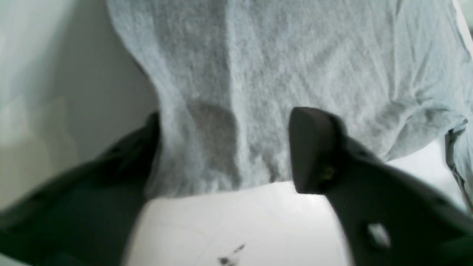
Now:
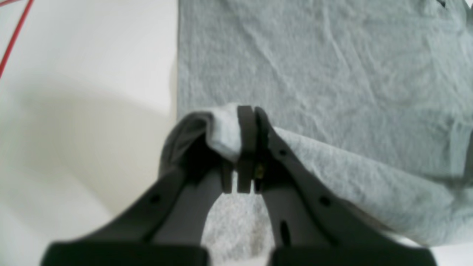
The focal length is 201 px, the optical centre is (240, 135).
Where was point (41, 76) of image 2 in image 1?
out of view
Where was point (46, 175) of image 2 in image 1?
out of view
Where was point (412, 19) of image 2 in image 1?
out of view
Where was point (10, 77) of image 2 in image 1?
out of view
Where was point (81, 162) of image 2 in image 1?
out of view
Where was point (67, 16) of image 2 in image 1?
out of view
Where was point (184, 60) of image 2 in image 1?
out of view
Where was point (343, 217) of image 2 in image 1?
on the gripper
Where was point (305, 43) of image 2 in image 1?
out of view
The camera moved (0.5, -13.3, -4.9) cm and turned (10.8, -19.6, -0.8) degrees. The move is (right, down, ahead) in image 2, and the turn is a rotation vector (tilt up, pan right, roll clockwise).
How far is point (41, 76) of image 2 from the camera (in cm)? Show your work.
In image 1: out of view, so can't triangulate
Depth by eye ≈ 22.0 cm
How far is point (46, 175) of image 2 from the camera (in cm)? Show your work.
In image 1: out of view, so can't triangulate
Depth by eye ≈ 19.2 cm
